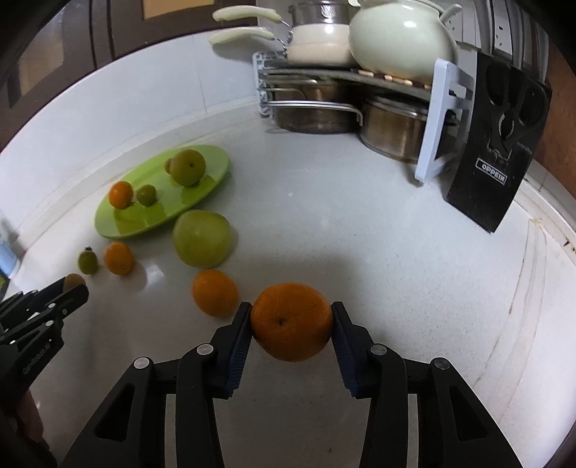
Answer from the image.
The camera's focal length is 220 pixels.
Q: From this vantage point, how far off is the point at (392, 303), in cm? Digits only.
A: 14.8
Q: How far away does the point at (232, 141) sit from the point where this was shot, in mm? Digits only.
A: 374
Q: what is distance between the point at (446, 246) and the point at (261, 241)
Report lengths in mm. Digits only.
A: 181
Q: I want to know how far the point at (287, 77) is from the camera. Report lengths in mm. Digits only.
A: 292
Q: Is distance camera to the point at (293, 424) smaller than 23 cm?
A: Yes.
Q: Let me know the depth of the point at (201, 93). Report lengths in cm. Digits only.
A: 35.7
